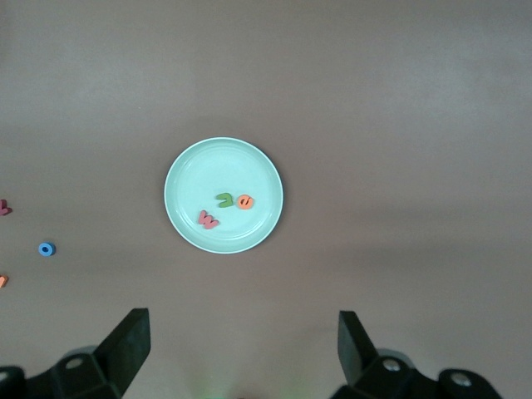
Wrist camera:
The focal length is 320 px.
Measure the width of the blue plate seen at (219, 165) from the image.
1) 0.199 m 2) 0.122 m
1
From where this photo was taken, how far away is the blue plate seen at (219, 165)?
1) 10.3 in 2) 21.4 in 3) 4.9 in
2
